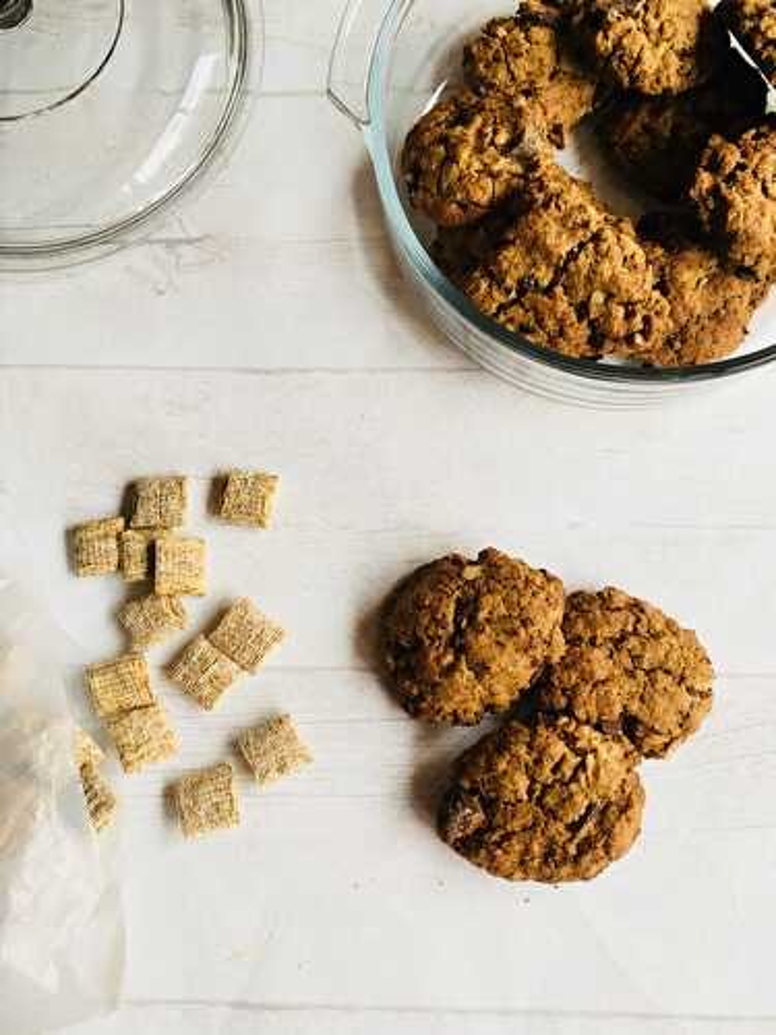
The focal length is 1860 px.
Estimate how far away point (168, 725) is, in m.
0.758
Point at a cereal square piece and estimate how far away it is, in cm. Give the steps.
Pixel: (203, 671)
Endpoints: (185, 648), (222, 696)
Size in pixels = sqrt((222 - 185)**2 + (696 - 648)**2) = 61 px
Real size ~ 2.4 cm
Depth = focal length * real size / size in pixels = 1860 * 2.4 / 61 = 73.2 cm
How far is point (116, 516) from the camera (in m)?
0.767
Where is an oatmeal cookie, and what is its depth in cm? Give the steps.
Pixel: (570, 274)
Endpoints: (516, 218), (650, 350)
Size in pixels = sqrt((650 - 516)**2 + (350 - 218)**2) = 188 px
Real size ~ 7.1 cm
Depth = focal length * real size / size in pixels = 1860 * 7.1 / 188 = 70.2 cm
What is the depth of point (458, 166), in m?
0.704
